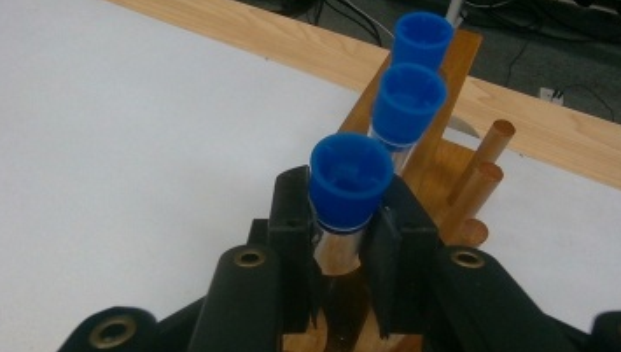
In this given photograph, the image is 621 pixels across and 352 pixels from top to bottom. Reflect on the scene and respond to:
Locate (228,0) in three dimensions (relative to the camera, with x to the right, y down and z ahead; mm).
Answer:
(-89, -190, 410)

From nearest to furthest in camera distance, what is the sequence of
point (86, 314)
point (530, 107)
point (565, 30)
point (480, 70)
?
point (86, 314)
point (530, 107)
point (480, 70)
point (565, 30)

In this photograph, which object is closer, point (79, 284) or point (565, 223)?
point (79, 284)

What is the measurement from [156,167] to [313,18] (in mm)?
1503

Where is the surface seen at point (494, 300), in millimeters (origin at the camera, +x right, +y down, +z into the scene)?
(28, 19, 59)

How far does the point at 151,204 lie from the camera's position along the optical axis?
0.217 metres

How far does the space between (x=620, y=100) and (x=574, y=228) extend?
1.440 m

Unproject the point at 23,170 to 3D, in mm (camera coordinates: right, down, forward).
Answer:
(-177, -3, 228)

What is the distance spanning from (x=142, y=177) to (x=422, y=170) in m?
0.174

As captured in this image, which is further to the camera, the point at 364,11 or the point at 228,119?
the point at 364,11

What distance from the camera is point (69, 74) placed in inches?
11.38

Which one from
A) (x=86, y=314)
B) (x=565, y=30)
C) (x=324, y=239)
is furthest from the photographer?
(x=565, y=30)

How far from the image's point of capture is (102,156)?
23.8cm

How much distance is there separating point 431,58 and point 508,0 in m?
1.946

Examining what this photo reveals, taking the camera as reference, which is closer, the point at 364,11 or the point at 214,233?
the point at 214,233

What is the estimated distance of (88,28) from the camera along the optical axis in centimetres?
33.1

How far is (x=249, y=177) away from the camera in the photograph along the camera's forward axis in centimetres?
23.2

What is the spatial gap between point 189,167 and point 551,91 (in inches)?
56.83

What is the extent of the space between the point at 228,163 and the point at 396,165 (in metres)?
0.163

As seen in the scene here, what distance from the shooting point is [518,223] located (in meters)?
0.219

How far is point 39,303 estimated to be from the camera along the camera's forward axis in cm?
17.8

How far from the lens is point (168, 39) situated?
1.060ft

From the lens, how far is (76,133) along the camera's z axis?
0.249 m
